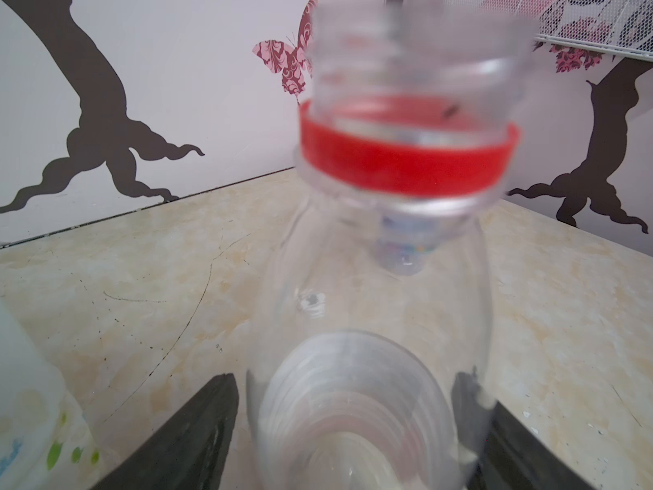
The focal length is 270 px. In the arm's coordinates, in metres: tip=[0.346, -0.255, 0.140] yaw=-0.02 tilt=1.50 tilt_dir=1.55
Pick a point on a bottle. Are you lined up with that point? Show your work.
Bottle: at (18, 441)
Spot straight below the gripper: below the picture
Error right in the picture ≈ -0.098 m
Error up in the picture ≈ -0.014 m, ignoring height (the point only appears above the landing spot because of the viewpoint)
Picture right, in the arm's axes = (cos(yaw), sin(yaw)) = (cos(-0.02), sin(-0.02)) = (1.000, -0.020)
Picture up, in the arm's axes = (-sin(yaw), cos(yaw)) = (0.020, 1.000)
Move = error right · picture right + error up · picture up = -0.098 · (1.000, -0.020) + (-0.014) · (0.020, 1.000) = (-0.098, -0.012) m
Target = tip + move = (0.346, -0.255) + (-0.098, -0.012) = (0.248, -0.267) m
Distance to move = √((-0.098)² + (-0.012)²) = 0.099 m
Lined up (within 0.02 m)? 0.099 ≥ 0.02, so no
